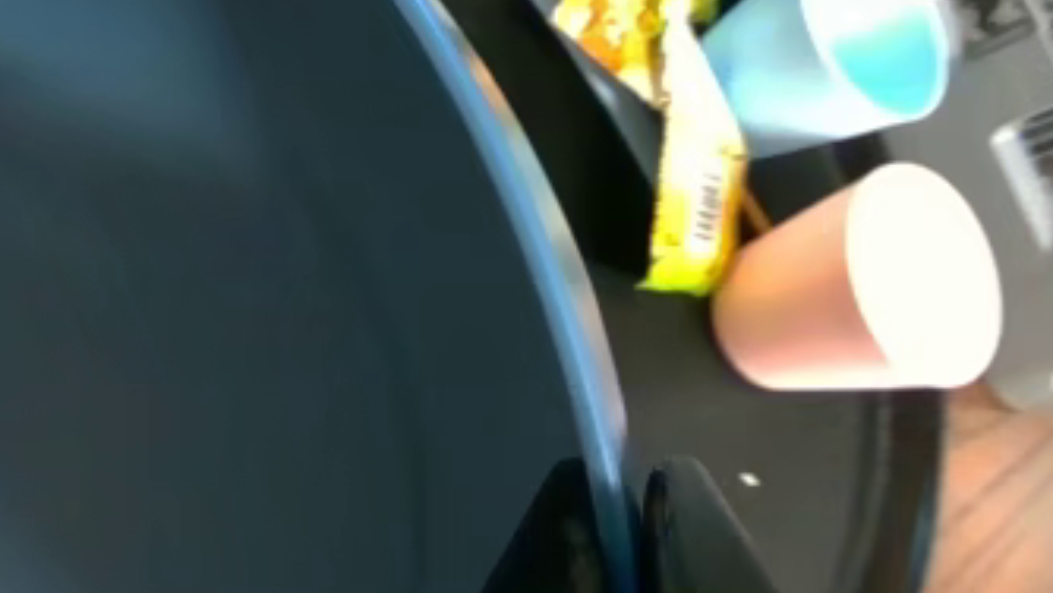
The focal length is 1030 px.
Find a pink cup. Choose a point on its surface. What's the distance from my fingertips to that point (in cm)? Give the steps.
Where the fingertips would meet: pixel (619, 508), depth ≈ 9.5 cm
Pink cup: pixel (855, 304), depth ≈ 32.9 cm
Forward = object depth − fingertip depth = 32.9 − 9.5 = 23.4 cm
Right of the fingertips ≈ 7.4 cm
Down from the fingertips ≈ 1.7 cm
Straight-line distance = √(forward² + right² + down²) = √(23.4² + 7.4² + 1.7²) = 24.6 cm
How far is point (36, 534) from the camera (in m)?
0.150
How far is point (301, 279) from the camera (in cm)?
12.9
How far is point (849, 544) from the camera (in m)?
0.404
